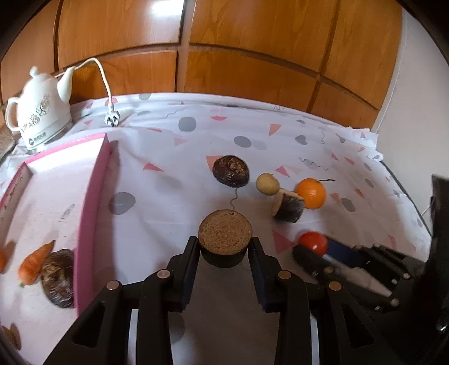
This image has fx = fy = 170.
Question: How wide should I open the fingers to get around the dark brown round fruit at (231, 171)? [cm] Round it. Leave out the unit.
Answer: 5

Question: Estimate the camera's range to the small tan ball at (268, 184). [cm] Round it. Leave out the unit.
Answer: 19

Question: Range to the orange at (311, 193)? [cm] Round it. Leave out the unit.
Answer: 18

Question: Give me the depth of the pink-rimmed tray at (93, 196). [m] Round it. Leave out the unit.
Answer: 0.13

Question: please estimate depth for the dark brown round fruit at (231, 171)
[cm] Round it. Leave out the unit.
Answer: 19

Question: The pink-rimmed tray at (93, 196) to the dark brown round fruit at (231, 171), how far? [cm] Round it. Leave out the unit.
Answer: 15

